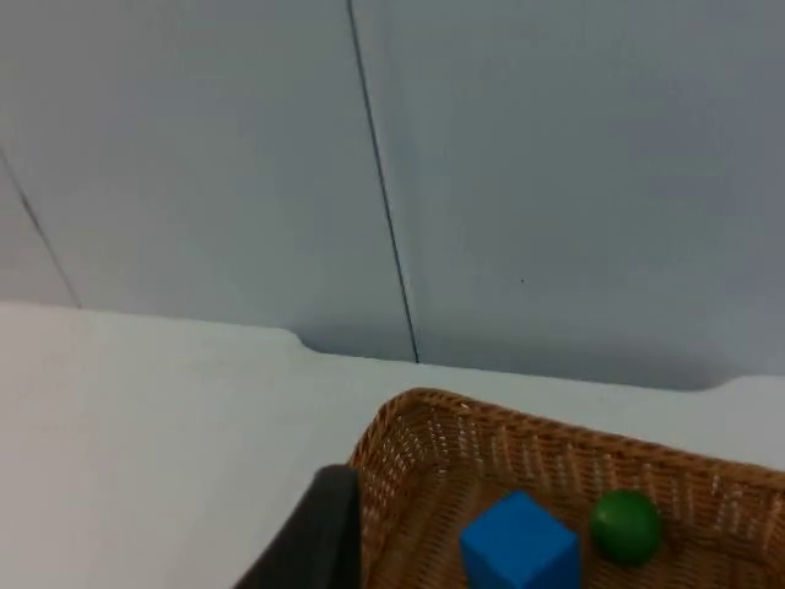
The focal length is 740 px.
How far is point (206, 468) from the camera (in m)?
0.636
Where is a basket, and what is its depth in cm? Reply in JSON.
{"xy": [439, 454], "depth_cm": 56.4}
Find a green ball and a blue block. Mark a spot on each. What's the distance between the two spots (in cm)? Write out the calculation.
Green ball: at (626, 518), depth ≈ 46.0 cm
Blue block: at (516, 546), depth ≈ 43.6 cm
Offset in the image plane ≈ 7.1 cm
Depth offset = 46.0 − 43.6 = 2.4 cm
Straight-line distance = √(offset in the image plane² + depth offset²) = √(7.1² + 2.4²) = 7.5 cm
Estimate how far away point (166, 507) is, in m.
0.607
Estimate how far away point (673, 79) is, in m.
0.487
